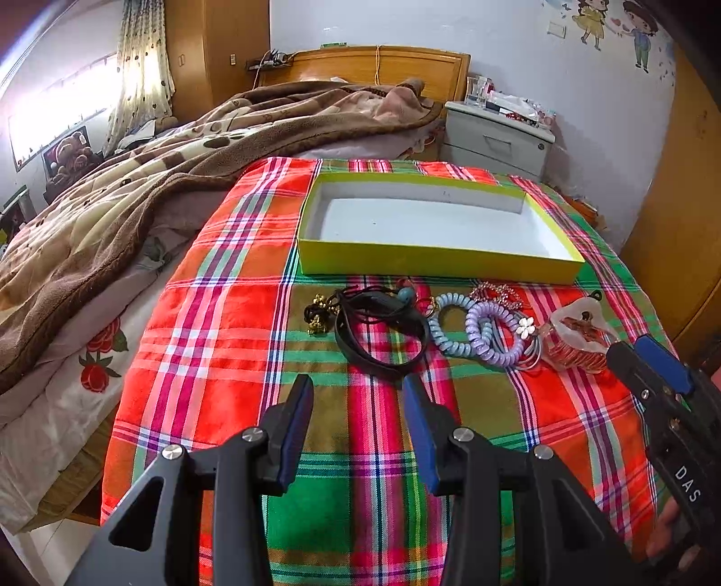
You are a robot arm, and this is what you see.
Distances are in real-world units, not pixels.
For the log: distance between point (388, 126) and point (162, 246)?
23.9 inches

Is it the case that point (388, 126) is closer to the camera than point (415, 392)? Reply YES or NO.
NO

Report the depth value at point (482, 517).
1.8 inches

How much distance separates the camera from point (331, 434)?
5.6 inches

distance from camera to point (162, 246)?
14.8 inches

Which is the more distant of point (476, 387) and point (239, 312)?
Point (239, 312)

